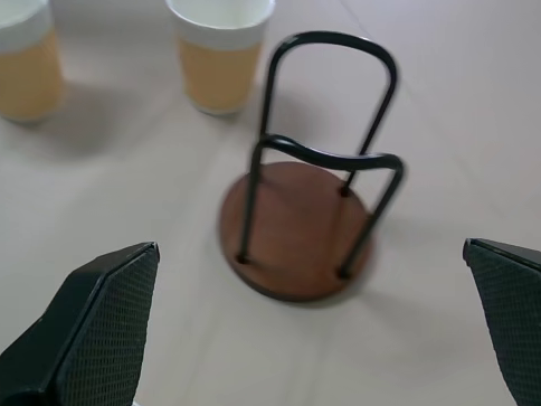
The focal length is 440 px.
Question: Tell me the depth offset from the point at (537, 308) to the point at (158, 208). Measure in cm.
Answer: 21.4

Question: Work out how far the holder at pixel (311, 182) is from the camera's viewpoint. Measure in cm.
Answer: 31.4

Question: Measure the straight-line distance from the point at (231, 36) to the holder at pixel (311, 182). Measure in cm.
Answer: 11.2

Question: For this image, determine the depth of the point at (211, 187). Measure in cm.
Answer: 30.7

